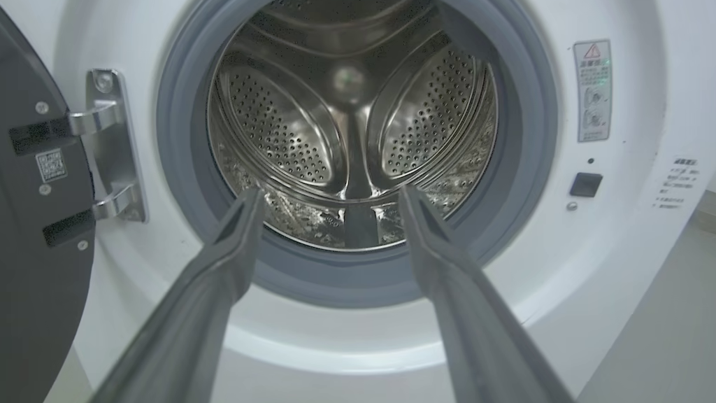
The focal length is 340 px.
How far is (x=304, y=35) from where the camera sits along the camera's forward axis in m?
0.579

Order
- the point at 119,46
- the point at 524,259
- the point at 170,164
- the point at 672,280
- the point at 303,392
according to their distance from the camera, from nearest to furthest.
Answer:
the point at 119,46, the point at 170,164, the point at 524,259, the point at 303,392, the point at 672,280

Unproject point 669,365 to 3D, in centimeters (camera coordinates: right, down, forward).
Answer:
(64.9, 34.2, 74.2)

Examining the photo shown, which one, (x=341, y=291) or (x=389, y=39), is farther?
(x=389, y=39)

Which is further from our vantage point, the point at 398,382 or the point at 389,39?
the point at 389,39

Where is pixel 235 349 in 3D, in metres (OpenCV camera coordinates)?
(-0.136, 0.164, 0.385)

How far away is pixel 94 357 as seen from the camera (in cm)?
39.7

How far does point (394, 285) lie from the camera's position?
36.4 centimetres

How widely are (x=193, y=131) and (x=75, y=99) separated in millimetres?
92

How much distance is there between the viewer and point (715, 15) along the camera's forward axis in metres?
0.223

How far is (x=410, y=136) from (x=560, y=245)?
15.40 inches

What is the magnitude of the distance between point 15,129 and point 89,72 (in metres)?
0.077

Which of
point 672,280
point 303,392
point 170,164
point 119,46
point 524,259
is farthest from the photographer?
point 672,280

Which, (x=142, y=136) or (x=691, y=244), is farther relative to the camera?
(x=691, y=244)

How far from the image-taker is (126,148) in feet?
0.927

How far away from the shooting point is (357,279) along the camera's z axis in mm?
385

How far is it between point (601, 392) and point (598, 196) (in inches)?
22.03

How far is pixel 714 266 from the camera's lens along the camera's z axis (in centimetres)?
106.7

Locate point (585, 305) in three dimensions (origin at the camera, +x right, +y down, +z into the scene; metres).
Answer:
(0.225, 0.103, 0.355)

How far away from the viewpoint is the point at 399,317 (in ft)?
1.280

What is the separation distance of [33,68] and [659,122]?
0.445 m

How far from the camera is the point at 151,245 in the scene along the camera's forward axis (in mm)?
338

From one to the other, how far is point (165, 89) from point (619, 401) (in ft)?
2.924
